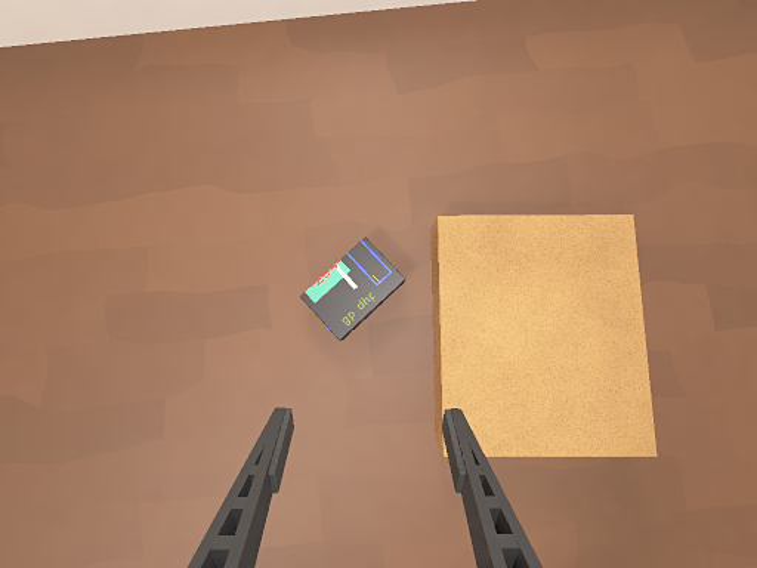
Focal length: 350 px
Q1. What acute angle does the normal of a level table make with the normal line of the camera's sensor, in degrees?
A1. 7

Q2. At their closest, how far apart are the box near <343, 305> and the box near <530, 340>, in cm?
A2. 3

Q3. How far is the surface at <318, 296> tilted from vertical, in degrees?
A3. 90

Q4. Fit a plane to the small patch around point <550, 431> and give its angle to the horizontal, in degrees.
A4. 0

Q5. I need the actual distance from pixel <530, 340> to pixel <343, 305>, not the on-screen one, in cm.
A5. 18

